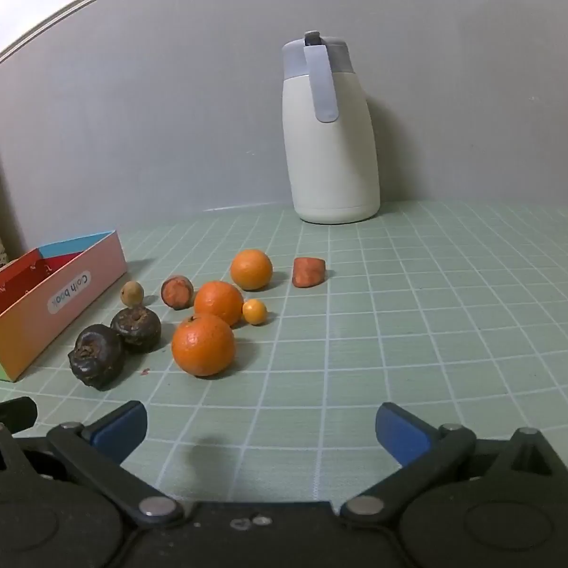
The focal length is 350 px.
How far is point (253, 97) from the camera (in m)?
0.503
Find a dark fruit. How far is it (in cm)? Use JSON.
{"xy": [96, 359], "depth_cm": 23.1}
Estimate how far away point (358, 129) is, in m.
0.395
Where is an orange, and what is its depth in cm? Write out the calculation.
Position in the image: (204, 340)
Opposite edges: (171, 344), (234, 344)
Apparent span = 234 − 171 = 63 px
Physical span ≈ 4.1 cm
Depth = focal length × physical span / apparent span = 350 × 4.1 / 63 = 22.8 cm
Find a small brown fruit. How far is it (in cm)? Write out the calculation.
Position in the image: (177, 289)
Opposite edges: (177, 275), (177, 309)
Apparent span = 309 − 275 = 34 px
Physical span ≈ 3.2 cm
Depth = focal length × physical span / apparent span = 350 × 3.2 / 34 = 32.9 cm
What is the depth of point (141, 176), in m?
0.614
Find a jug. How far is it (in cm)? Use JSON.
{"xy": [330, 148], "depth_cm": 40.3}
